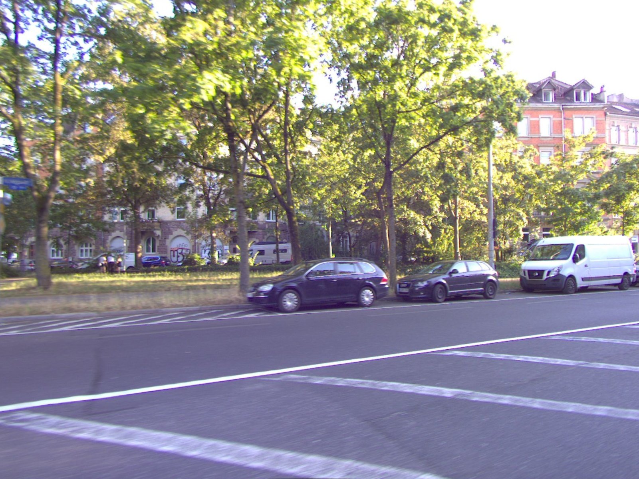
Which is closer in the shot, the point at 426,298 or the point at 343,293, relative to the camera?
the point at 343,293

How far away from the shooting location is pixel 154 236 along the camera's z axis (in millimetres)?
44066

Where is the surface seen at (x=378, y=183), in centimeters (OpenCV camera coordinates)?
(361, -331, 2433)

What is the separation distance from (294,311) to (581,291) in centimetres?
1173

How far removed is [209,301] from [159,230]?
35.5 meters

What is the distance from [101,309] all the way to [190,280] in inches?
234

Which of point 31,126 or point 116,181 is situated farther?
point 116,181

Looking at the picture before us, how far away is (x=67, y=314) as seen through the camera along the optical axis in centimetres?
964

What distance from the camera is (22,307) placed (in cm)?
993

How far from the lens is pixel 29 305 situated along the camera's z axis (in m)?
10.2

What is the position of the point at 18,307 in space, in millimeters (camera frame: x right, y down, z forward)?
(-7664, 1664, 9916)

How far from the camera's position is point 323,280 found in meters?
11.4

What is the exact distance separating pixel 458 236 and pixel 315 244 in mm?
18722

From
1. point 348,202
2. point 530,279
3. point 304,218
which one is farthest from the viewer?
point 304,218

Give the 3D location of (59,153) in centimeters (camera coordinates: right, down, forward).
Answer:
(-979, -311, 1473)

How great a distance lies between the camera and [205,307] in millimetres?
11103

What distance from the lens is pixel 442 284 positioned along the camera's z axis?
13.7m

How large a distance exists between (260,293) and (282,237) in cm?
3656

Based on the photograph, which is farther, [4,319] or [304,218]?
[304,218]

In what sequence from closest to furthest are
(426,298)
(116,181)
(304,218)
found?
(426,298), (116,181), (304,218)

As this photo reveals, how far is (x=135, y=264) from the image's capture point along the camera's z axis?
3025 cm

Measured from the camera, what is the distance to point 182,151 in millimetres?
21774

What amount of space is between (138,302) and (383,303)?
277 inches
